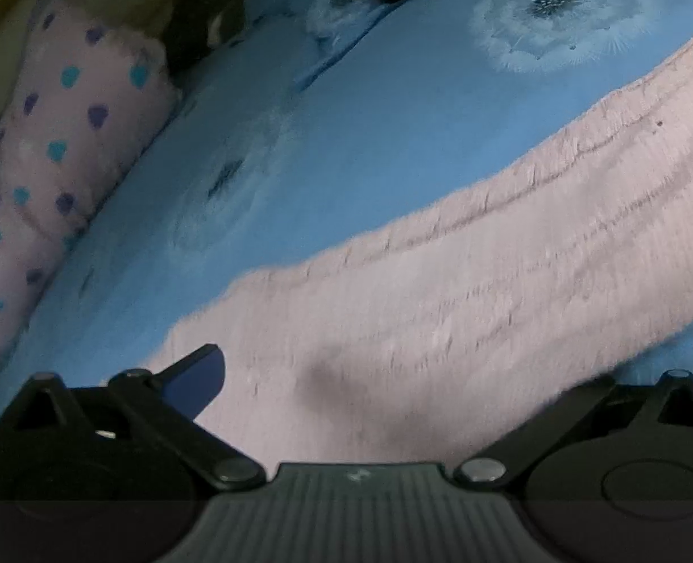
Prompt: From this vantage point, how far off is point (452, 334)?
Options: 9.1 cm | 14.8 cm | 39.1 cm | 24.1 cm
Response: 14.8 cm

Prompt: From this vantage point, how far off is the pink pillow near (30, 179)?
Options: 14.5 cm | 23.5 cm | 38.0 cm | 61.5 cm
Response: 61.5 cm

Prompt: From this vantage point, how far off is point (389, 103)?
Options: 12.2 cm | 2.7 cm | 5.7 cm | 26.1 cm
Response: 26.1 cm

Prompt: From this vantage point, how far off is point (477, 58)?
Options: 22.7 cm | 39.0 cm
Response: 22.7 cm

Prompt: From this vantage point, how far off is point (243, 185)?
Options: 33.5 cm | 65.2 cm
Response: 33.5 cm

